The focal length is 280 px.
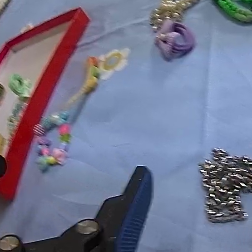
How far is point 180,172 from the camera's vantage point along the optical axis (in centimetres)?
19.0

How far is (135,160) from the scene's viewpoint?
217 mm

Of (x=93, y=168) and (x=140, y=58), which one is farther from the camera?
(x=140, y=58)

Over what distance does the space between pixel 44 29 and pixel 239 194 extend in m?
0.423

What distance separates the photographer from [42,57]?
426 millimetres

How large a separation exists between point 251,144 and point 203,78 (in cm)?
7.6

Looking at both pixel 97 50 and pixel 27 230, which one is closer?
pixel 27 230

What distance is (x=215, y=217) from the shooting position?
0.158m

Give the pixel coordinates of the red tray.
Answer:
(56, 62)

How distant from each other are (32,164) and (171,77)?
0.173 metres

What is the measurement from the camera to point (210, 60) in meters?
0.229

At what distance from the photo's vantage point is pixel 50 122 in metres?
0.303

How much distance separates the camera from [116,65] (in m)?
0.302

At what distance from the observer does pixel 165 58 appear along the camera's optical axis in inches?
10.35

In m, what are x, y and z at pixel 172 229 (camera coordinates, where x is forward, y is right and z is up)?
(0.170, 0.027, -0.067)

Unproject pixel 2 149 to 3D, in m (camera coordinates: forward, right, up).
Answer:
(0.343, -0.165, -0.032)

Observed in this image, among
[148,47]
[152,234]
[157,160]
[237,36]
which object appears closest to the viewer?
[152,234]

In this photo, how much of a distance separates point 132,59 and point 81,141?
102mm
